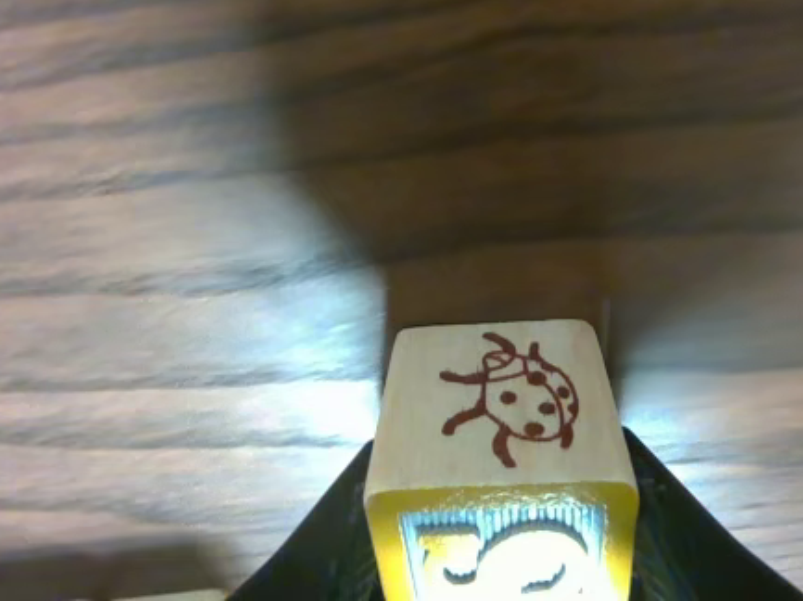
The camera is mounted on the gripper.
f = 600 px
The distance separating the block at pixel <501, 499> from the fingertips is 1 in.
